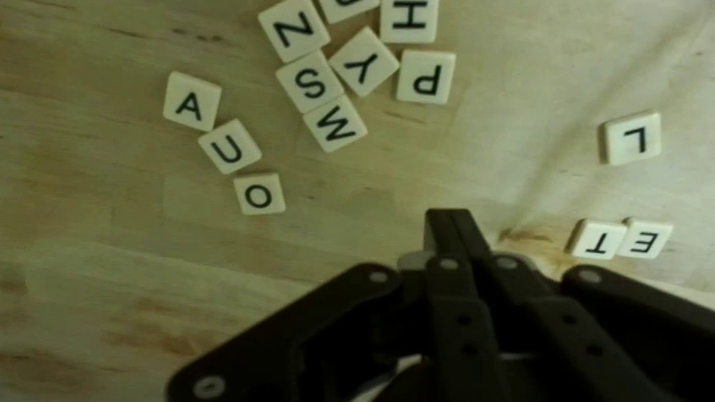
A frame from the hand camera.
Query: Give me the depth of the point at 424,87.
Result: 0.181 m
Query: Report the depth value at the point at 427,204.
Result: 0.216 m
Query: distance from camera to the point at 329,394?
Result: 0.107 m
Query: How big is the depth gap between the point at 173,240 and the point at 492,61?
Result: 0.052 m
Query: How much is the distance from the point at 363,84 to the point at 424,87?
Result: 0.022 m
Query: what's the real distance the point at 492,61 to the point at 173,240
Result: 0.158 m
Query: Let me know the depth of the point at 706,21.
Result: 0.169 m
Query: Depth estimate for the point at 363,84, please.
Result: 0.180 m
